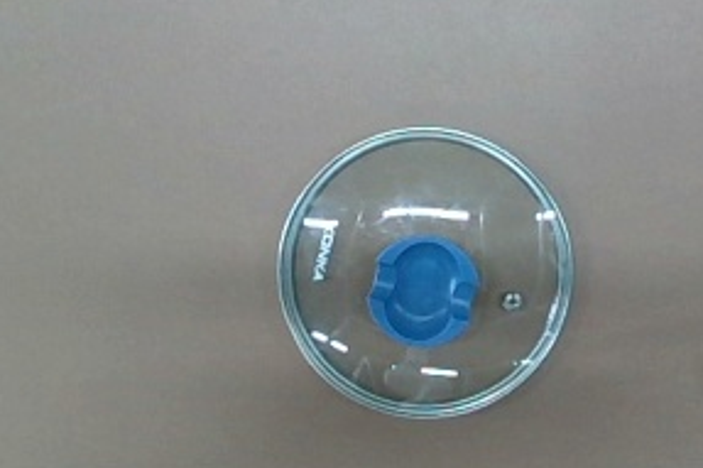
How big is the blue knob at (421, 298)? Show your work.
Physical size ≈ 6.1 cm
Opposite edges: (411, 344), (436, 239)
Size in the image = sqrt((436 - 411)^2 + (344 - 239)^2) = 108 px
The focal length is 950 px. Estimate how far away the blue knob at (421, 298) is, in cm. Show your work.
Depth = focal length * physical size / size in the image = 950 * 6.1 / 108 = 53.7 cm
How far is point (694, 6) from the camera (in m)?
0.553
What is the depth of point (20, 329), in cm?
57.3
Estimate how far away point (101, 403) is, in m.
0.578
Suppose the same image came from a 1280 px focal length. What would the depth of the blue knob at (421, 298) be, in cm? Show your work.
Depth = focal length * physical size / size in the image = 1280 * 6.1 / 108 = 72.3 cm
